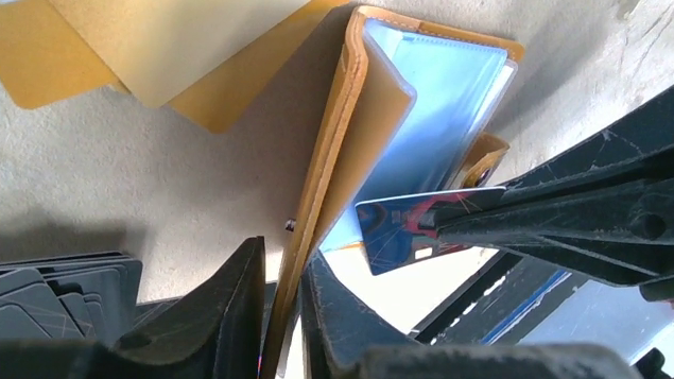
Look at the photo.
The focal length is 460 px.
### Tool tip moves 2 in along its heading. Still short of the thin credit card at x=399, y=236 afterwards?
no

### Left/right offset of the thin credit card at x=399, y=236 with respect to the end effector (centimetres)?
4.9 cm to the right, approximately.

